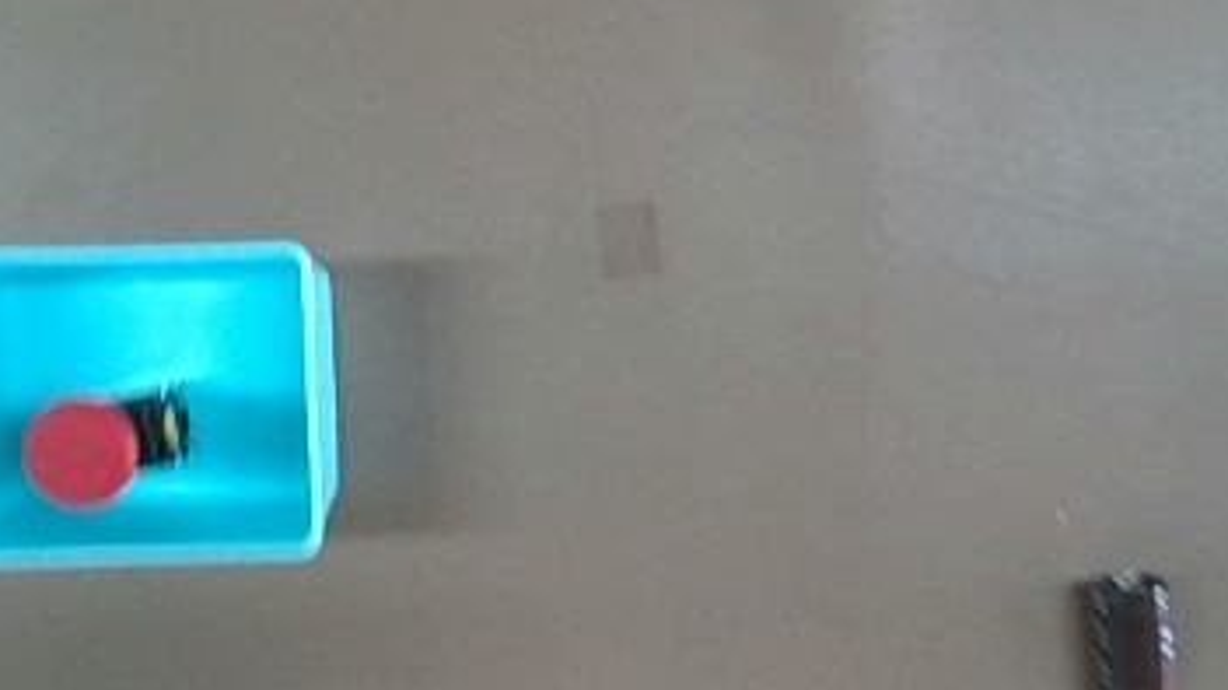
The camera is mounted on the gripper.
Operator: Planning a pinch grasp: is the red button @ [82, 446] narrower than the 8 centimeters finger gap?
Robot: Yes.
